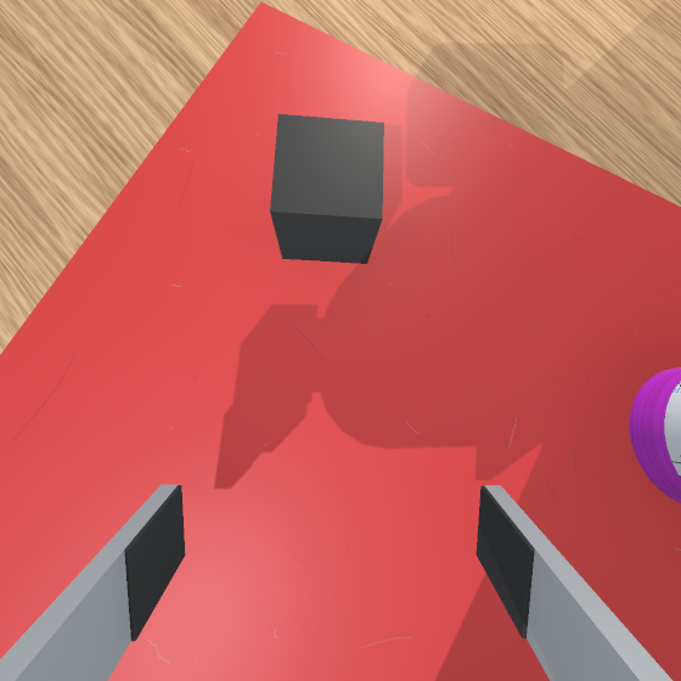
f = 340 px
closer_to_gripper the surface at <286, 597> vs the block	The surface at <286, 597>.
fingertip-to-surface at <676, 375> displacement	Right by 0.140 m, then up by 0.036 m, then forward by 0.036 m.
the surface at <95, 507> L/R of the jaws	Left.
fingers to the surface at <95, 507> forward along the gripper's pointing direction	0.023 m.
